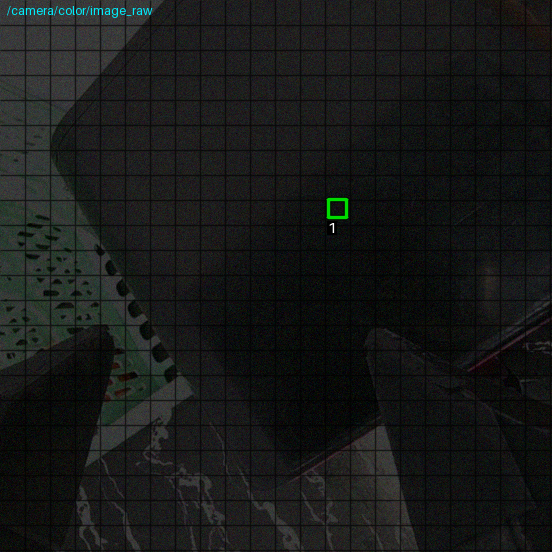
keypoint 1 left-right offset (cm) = right: 3
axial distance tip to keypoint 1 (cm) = 4
